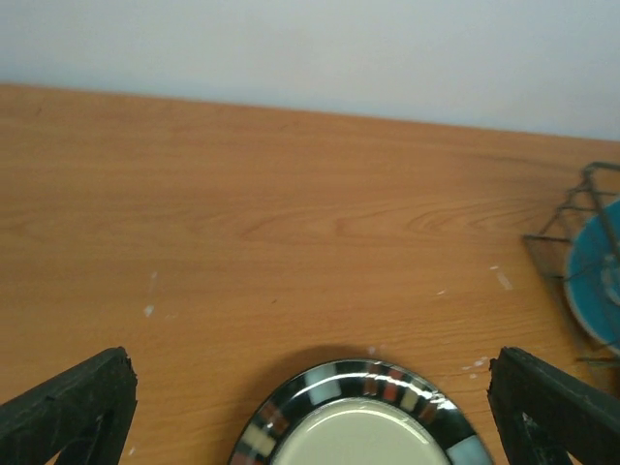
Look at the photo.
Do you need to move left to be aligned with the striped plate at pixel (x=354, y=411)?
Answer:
no
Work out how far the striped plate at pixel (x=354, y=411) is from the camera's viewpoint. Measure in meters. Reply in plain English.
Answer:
Its depth is about 0.311 meters.
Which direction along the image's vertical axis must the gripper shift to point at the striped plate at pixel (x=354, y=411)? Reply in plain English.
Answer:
In the picture, down.
